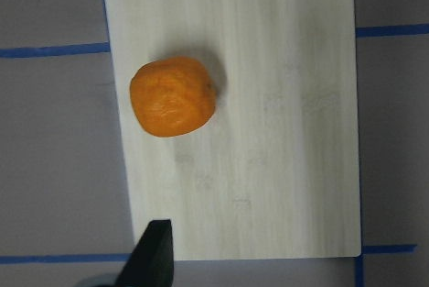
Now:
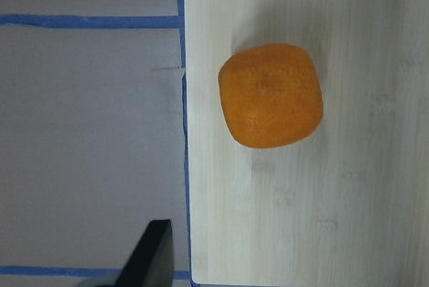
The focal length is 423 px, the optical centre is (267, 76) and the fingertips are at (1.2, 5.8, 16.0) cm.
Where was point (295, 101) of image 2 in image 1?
[183, 96]
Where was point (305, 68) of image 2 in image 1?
[191, 72]
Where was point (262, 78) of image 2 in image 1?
[157, 81]
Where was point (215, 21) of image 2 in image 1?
[133, 41]
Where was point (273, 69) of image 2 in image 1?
[165, 74]
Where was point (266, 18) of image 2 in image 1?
[173, 39]
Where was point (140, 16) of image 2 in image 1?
[80, 44]
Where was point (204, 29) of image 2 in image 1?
[126, 49]
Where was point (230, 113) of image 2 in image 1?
[136, 109]
